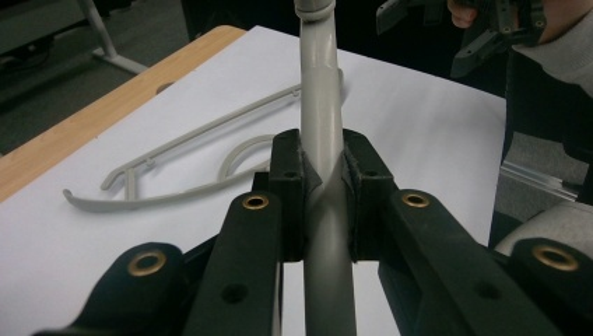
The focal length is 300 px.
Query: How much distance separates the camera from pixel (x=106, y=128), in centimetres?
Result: approx. 46.0 centimetres
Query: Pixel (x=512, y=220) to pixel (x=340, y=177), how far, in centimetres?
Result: approx. 48.9 centimetres
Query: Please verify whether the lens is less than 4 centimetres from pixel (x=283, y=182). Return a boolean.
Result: false
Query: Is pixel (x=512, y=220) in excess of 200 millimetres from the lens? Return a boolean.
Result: true
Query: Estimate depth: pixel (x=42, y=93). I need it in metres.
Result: approx. 1.561 metres
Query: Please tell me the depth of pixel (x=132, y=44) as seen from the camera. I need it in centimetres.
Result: approx. 189.2 centimetres
